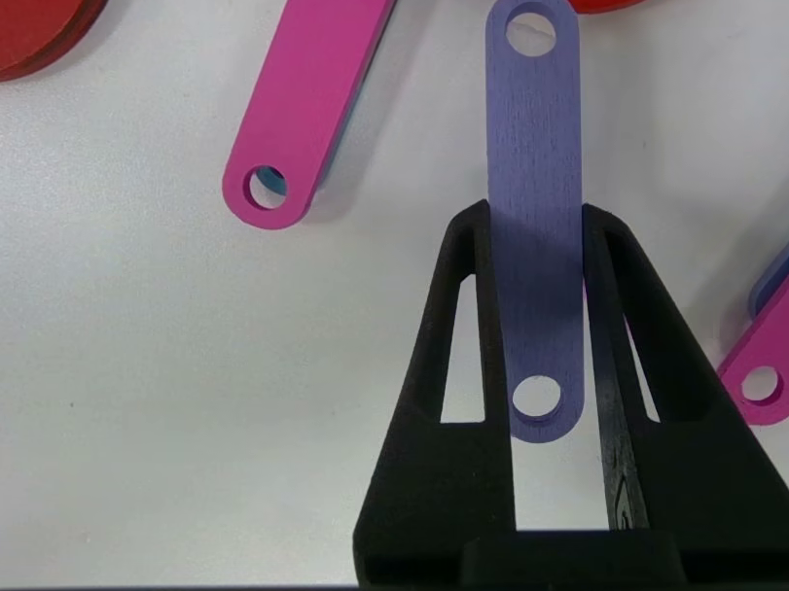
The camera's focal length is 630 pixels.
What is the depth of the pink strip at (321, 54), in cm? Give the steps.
Real span: about 2.1 cm
Opposite edges: (275, 36), (366, 73)
Apparent span = sqrt((366 - 275)^2 + (73 - 36)^2) = 98 px
Distance = focal length * real span / apparent span = 630 * 2.1 / 98 = 13.5 cm
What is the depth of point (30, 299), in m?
0.152
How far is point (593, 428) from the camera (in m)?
0.159
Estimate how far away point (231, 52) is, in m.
0.145
